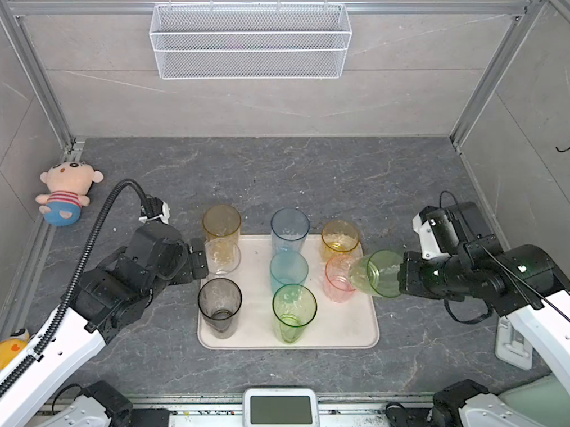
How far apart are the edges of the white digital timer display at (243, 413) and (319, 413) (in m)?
0.135
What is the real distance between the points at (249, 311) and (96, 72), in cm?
72.8
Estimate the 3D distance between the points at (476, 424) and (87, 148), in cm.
111.7
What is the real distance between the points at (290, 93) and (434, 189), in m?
0.477
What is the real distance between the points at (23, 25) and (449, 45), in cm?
105.5
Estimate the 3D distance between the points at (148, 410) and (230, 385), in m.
0.160
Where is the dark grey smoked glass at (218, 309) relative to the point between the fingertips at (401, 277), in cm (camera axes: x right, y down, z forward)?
-34.0, 10.6, 14.4
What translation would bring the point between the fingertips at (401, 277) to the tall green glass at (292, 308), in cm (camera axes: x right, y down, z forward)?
-19.5, 6.5, 2.4
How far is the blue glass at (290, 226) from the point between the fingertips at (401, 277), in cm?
23.6
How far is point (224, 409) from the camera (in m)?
0.784
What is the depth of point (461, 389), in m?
0.691
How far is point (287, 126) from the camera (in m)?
1.245
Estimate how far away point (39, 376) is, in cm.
44.3
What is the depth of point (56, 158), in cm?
124.4
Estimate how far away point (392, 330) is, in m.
0.875
